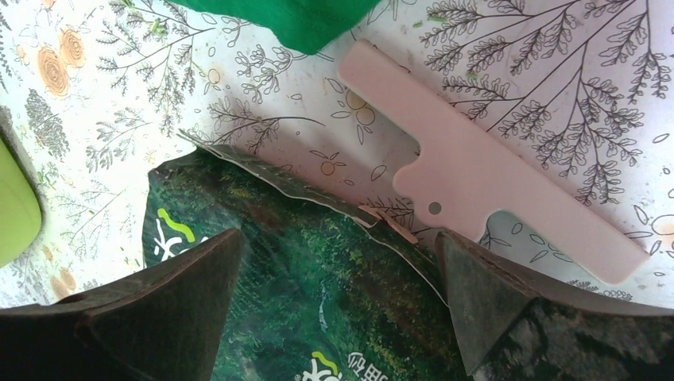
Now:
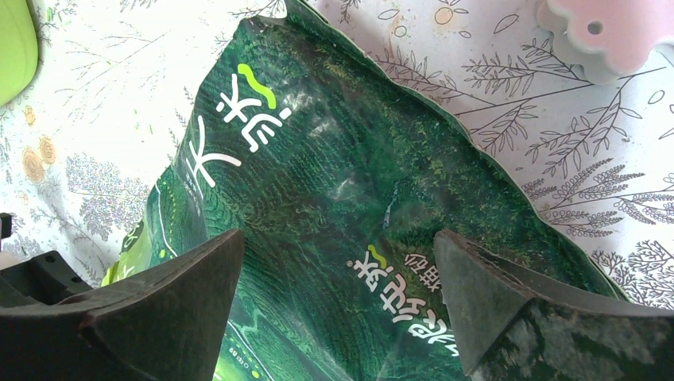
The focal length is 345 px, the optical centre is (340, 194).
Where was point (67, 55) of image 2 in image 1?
[61, 206]
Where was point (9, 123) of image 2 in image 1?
[34, 259]
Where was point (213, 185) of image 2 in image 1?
hidden
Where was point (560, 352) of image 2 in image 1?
on the gripper
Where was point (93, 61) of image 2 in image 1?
[80, 211]
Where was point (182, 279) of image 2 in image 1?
on the gripper
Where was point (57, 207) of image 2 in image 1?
hidden
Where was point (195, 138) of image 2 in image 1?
hidden
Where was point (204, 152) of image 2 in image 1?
hidden
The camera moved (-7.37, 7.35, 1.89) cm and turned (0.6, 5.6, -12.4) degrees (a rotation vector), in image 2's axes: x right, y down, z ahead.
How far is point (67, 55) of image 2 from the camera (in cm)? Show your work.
In image 1: (61, 206)
Lens distortion: small
Without the rotation = (61, 206) rotated by (-0.6, -5.6, 12.4) degrees = (5, 141)
Disparity in y = 141 - 55 = 86 px
Pixels from centre = 141 - 194 = -53 px
Depth = (focal length · move down - pixels from centre · move ahead) / disparity = (345 · 7.35 - (-53) · 1.89) / 86 = (2535.75 - (-100.17)) / 86 = 2635.92 / 86 = 30.7 cm
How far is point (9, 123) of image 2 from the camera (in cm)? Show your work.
In image 1: (34, 259)
Lens distortion: small
Without the rotation = (34, 259) rotated by (-0.6, -5.6, 12.4) degrees = (-41, 191)
Disparity in y = 191 - 123 = 68 px
Pixels from centre = 191 - 194 = -3 px
Depth = (focal length · move down - pixels from centre · move ahead) / disparity = (345 · 7.35 - (-3) · 1.89) / 68 = (2535.75 - (-5.67)) / 68 = 2541.42 / 68 = 37.4 cm
